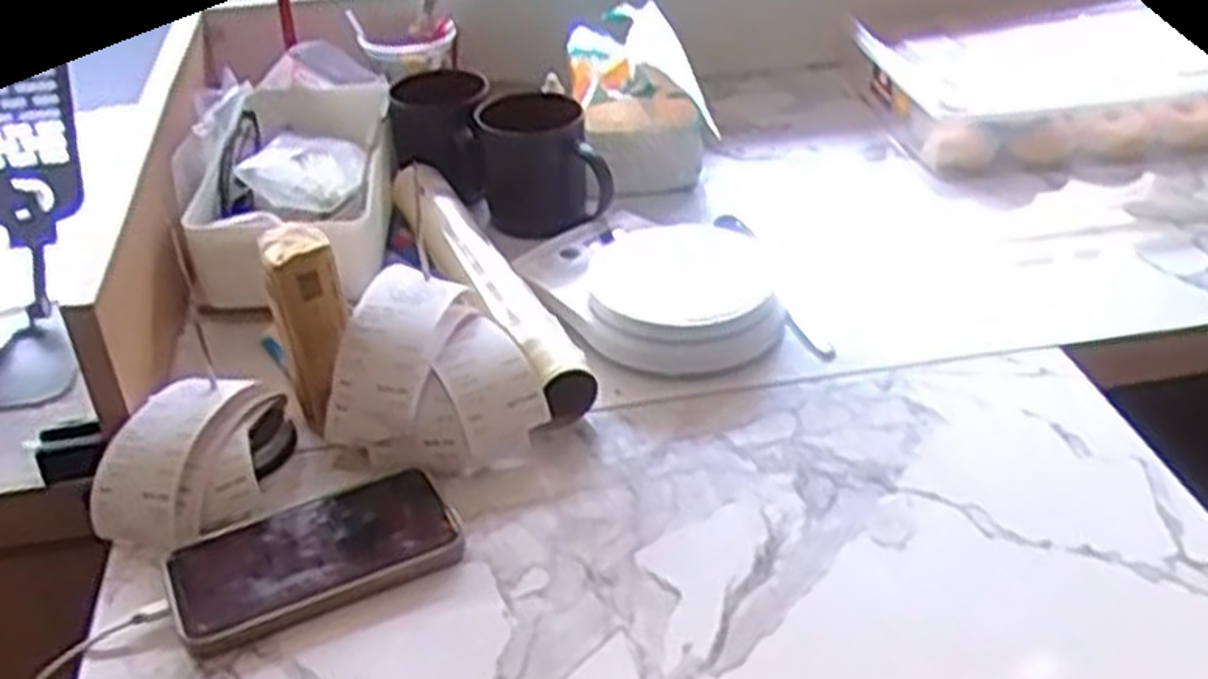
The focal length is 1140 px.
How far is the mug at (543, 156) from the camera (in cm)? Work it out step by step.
Edge pixels: (541, 91), (541, 239)
Physical size across the line of sight ≈ 11.4 cm
Apparent size = 239 − 91 = 148 px
Distance from the camera = focal length × physical size ÷ apparent size = 1140 × 11.4 ÷ 148 = 87.8 cm
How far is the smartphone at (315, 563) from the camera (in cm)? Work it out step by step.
Edge pixels: (171, 611), (449, 505)
Physical size across the line of sight ≈ 16.6 cm
Apparent size = √((449 − 171)² + (611 − 505)²) = 298 px
Distance from the camera = focal length × physical size ÷ apparent size = 1140 × 16.6 ÷ 298 = 63.5 cm
